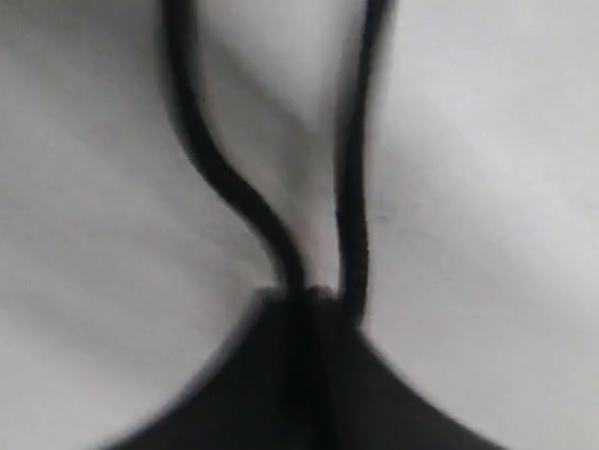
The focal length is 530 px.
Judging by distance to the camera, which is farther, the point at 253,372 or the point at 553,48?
the point at 553,48

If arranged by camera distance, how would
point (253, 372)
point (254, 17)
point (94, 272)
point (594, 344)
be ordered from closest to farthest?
1. point (253, 372)
2. point (254, 17)
3. point (94, 272)
4. point (594, 344)

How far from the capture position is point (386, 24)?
13.0cm

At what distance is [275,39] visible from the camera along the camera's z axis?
0.130 m

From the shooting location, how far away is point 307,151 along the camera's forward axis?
0.466 ft

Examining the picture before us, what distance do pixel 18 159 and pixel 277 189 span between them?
68 mm

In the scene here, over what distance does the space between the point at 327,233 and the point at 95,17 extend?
80 mm

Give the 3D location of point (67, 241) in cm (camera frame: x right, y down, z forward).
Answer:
(-6.4, 0.5, 14.7)

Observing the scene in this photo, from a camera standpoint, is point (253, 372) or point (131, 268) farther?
point (131, 268)

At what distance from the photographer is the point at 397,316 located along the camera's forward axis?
0.164m

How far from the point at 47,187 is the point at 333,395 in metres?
0.102

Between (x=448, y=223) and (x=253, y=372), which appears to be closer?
(x=253, y=372)

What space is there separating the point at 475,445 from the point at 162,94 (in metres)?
0.107

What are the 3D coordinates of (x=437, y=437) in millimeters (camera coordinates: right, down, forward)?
(16, 25, 64)

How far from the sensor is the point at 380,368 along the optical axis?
85mm

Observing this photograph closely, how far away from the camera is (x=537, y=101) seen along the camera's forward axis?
0.141 m

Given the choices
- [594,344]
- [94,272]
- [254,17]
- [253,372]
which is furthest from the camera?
[594,344]

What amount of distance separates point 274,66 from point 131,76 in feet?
0.117

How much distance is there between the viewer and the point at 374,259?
6.14 inches

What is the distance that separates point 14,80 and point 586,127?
0.484ft

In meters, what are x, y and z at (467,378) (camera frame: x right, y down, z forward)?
(0.054, 0.049, 0.174)

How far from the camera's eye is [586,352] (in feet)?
0.569

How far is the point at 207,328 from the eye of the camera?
16.1 centimetres
